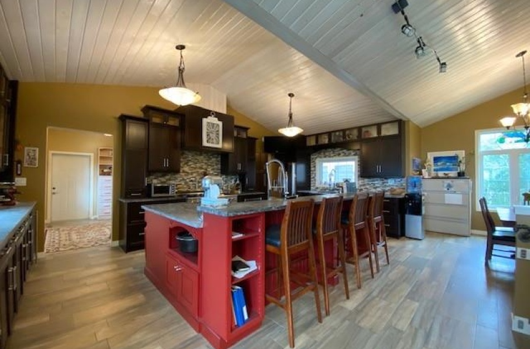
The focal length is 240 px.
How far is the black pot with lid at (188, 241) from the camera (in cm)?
222.5
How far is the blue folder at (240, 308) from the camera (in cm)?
190.5
